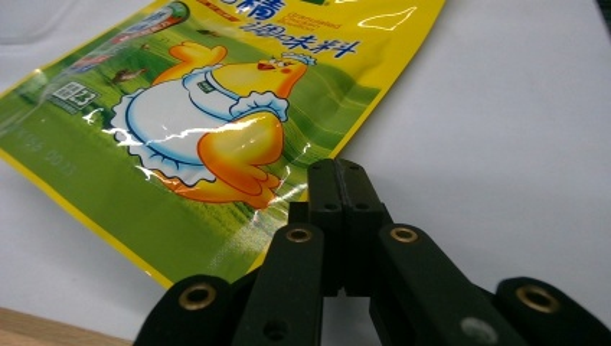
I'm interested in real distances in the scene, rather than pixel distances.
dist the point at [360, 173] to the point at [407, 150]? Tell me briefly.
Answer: My estimate is 70mm.
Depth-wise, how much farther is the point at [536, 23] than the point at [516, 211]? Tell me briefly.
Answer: 50mm more distance.
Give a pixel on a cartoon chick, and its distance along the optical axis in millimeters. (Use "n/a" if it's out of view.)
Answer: [215, 108], 143mm
